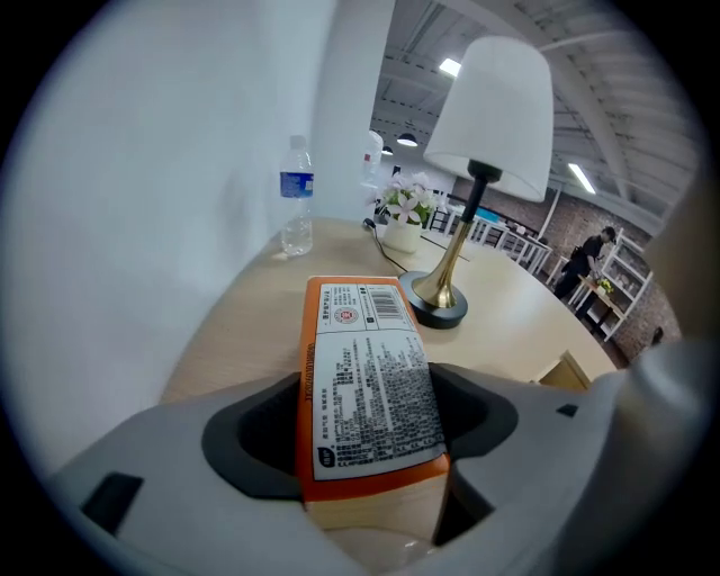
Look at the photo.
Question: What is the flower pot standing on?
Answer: The flower pot is standing on the wooden tabletop.

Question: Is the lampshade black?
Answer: No, the lampshade is white.

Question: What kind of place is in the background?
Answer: It is a large indoor room with a high white ceiling, brick walls and shelving.

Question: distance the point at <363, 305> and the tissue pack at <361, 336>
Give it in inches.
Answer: 1.0

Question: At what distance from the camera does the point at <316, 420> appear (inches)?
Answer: 2.9

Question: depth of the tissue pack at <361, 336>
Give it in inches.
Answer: 4.3

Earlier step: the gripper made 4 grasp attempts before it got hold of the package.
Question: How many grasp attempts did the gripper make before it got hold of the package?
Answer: 4 attempts

